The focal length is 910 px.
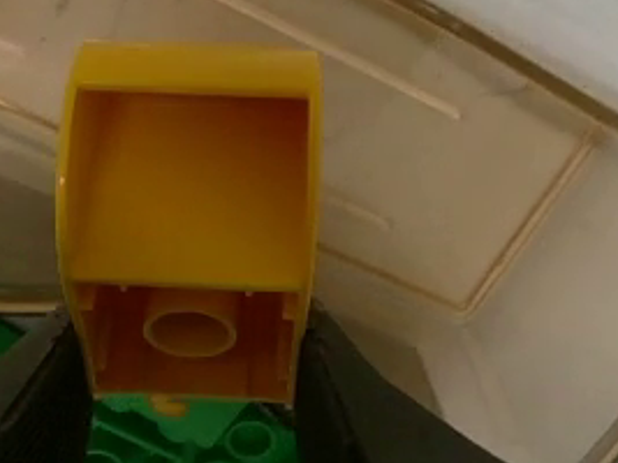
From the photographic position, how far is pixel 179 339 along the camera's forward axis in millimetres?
128

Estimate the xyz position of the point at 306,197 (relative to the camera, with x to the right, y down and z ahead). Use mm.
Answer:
(0, -4, 114)

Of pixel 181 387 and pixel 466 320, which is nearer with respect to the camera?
pixel 181 387

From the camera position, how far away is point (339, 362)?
0.11 meters

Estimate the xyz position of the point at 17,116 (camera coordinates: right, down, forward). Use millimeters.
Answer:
(-68, -27, 204)

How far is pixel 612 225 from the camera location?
0.23 meters

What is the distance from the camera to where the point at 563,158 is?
0.22 metres

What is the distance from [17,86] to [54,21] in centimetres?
1.8

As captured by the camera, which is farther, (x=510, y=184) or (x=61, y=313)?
(x=510, y=184)

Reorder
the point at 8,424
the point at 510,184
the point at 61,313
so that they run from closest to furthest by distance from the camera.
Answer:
the point at 8,424
the point at 61,313
the point at 510,184

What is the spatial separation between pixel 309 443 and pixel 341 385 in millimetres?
14

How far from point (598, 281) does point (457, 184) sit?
4.8 cm

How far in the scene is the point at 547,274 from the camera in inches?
9.35

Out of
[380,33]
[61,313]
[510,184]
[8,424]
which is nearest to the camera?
[8,424]

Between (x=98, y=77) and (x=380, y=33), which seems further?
(x=380, y=33)

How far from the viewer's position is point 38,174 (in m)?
0.21

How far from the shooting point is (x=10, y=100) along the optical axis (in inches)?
7.98

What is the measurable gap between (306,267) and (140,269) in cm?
2.1

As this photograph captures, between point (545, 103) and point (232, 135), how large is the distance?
0.395 feet

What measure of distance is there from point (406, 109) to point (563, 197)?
0.153 ft

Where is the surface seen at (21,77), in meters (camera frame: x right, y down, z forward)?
(-0.065, -0.035, 0.201)

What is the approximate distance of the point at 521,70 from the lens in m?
0.16

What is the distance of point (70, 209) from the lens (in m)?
0.11
